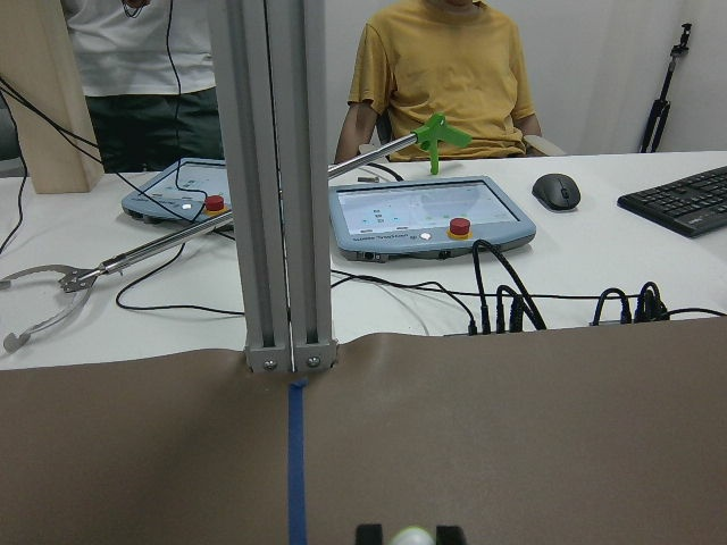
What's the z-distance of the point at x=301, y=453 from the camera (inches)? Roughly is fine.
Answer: 13 inches.
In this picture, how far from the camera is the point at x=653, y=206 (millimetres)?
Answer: 888 millimetres.
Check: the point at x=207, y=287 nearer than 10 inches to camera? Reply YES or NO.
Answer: NO.
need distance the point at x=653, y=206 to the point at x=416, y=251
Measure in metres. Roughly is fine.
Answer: 0.45 metres.
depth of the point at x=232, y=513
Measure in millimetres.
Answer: 305 millimetres.
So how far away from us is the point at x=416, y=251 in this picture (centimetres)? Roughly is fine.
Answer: 74 centimetres.
